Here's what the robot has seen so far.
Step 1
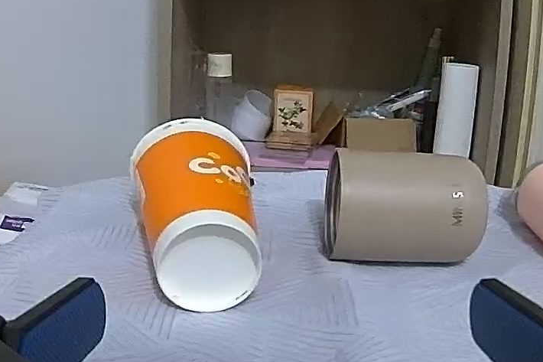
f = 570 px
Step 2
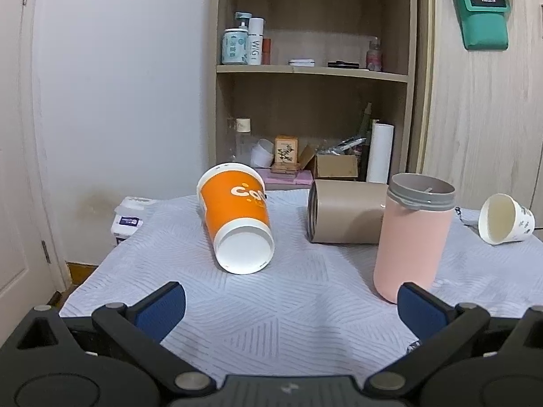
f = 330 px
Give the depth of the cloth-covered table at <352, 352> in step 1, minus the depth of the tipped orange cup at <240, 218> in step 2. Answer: -4.3 cm.
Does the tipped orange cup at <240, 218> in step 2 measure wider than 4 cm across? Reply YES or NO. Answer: YES.
